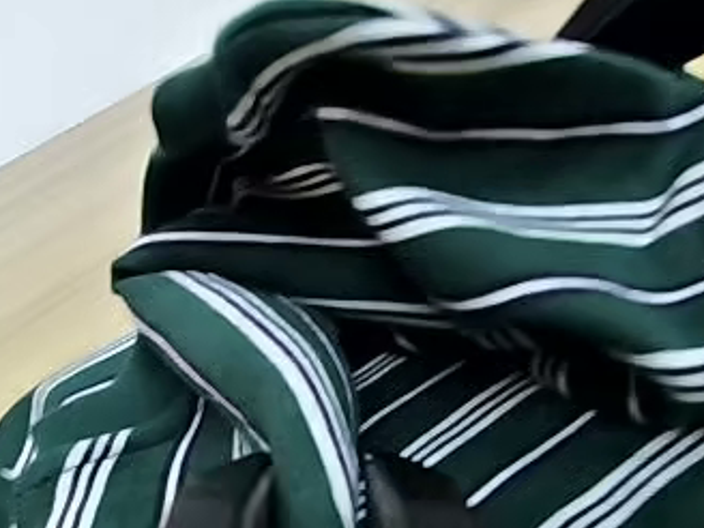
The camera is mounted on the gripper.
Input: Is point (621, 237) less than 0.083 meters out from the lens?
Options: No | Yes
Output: No
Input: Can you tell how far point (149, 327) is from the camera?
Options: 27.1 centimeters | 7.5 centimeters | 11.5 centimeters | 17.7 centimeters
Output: 11.5 centimeters
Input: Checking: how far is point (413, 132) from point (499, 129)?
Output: 1.5 centimeters
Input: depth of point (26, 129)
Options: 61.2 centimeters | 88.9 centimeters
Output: 61.2 centimeters
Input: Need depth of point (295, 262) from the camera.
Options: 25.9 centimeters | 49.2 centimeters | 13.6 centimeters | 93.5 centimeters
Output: 13.6 centimeters
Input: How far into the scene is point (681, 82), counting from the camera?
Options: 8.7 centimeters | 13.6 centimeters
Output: 13.6 centimeters
